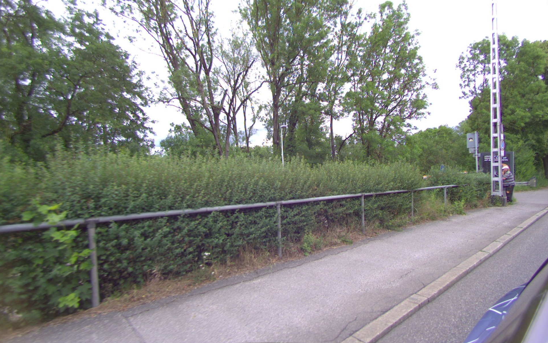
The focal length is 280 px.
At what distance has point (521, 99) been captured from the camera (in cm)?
2744

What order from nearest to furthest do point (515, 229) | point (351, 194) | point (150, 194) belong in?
point (150, 194)
point (351, 194)
point (515, 229)

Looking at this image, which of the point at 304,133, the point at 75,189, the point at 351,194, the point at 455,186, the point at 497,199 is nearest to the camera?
the point at 75,189

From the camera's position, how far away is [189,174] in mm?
4252

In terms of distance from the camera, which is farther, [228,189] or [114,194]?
[228,189]

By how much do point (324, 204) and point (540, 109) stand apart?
29.6 meters

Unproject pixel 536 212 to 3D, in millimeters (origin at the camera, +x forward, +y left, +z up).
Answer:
(9834, -8947, -1358)

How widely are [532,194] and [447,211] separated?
50.2 ft

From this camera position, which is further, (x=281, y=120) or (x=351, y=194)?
(x=281, y=120)

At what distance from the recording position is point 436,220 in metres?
8.02

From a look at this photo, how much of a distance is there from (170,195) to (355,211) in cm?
434

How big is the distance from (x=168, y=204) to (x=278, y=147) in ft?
77.2

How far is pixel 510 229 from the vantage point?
707 cm

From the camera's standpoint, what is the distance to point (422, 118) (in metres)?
25.8

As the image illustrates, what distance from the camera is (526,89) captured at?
25.9 meters

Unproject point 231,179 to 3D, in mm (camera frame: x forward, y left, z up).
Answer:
(4344, 649, -112)

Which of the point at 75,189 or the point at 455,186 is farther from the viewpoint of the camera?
the point at 455,186

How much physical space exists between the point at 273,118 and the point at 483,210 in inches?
750

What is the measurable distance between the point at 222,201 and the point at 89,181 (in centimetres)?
162

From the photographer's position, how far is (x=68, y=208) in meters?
2.84

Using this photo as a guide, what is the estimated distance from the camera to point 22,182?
292cm

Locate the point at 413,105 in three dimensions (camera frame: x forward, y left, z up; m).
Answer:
(26.98, -13.17, 5.95)

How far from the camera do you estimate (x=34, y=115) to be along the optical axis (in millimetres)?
15567
